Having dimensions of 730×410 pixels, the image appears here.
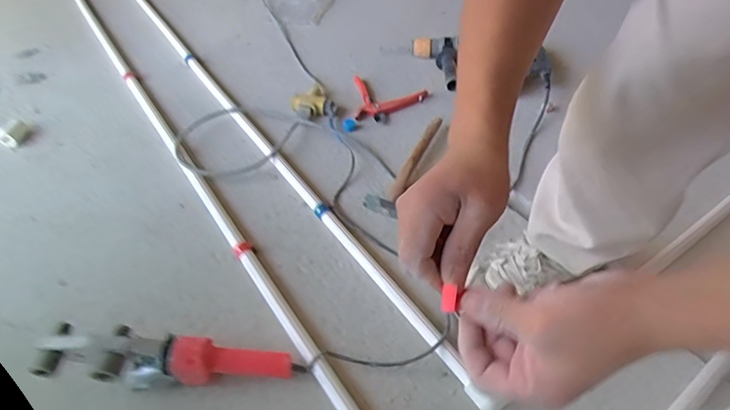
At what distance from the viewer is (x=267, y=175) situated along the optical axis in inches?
37.77

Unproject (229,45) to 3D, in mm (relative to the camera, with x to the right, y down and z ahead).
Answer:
(-390, -460, 1281)

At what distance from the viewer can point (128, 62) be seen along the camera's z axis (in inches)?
47.40

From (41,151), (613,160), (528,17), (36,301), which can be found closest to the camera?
(528,17)

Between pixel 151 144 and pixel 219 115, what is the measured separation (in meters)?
0.17

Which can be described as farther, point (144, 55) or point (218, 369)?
point (144, 55)

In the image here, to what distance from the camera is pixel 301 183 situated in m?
0.92

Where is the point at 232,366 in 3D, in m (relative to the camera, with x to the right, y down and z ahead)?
(-0.191, 0.233, 0.646)

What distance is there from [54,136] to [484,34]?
1059mm

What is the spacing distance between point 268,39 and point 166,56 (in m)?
0.29

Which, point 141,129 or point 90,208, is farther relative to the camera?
point 141,129

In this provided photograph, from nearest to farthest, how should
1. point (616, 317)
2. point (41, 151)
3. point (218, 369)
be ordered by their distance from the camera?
1. point (616, 317)
2. point (218, 369)
3. point (41, 151)

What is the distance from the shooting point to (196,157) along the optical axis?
987 mm

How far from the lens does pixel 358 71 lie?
47.90 inches

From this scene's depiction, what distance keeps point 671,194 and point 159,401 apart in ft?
2.35

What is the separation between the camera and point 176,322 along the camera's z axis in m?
0.74

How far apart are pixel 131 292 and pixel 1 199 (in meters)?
0.41

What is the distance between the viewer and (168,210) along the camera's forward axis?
90.2 cm

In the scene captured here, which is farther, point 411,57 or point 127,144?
point 411,57

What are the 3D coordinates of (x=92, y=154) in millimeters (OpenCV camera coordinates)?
(-603, -111, 987)

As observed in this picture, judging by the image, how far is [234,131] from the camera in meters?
1.07

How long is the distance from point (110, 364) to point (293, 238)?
35.5cm

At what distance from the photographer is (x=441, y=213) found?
1.096 feet
